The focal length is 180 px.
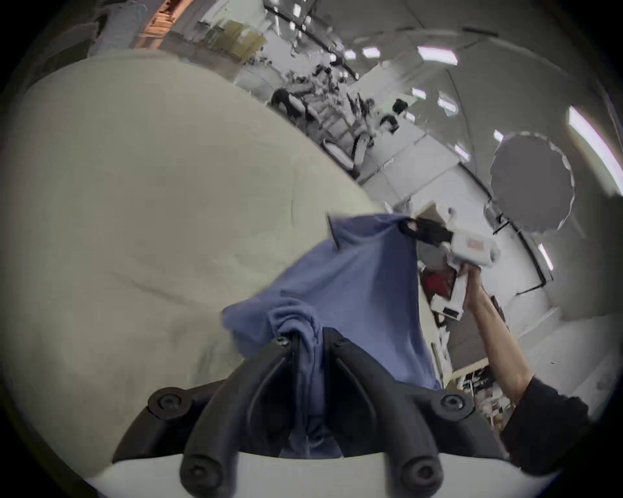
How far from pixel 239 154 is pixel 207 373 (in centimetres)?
33.4

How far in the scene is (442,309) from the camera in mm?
326

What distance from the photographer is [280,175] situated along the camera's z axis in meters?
0.361

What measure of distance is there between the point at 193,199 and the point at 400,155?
144.97 inches

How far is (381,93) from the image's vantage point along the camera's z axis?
3.879 m

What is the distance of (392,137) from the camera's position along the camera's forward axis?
10.390 ft

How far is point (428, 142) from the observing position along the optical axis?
2.498 metres

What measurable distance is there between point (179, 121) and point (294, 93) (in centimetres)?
365.4

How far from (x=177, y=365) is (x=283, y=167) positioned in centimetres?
40.7

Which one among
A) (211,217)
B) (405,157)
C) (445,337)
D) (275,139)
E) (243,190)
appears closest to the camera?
(211,217)

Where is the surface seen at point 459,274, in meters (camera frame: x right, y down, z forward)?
(0.318, 0.053, 0.311)

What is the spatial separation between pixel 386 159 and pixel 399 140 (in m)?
0.534

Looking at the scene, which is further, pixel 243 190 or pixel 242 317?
pixel 243 190

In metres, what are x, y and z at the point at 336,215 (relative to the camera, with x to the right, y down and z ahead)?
(0.066, -0.089, 0.472)

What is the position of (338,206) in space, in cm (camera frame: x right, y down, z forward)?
(7.9, -12.5, 52.4)

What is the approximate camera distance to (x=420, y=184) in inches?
96.15

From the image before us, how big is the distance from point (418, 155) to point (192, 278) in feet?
11.662

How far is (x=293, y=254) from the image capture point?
0.263 meters

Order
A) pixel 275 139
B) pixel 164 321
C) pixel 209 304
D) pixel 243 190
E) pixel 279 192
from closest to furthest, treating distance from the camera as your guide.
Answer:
1. pixel 164 321
2. pixel 209 304
3. pixel 243 190
4. pixel 279 192
5. pixel 275 139

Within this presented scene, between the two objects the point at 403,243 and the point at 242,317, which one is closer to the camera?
the point at 242,317

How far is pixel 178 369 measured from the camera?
93mm

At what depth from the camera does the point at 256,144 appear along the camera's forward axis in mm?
361

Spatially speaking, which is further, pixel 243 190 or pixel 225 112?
pixel 225 112
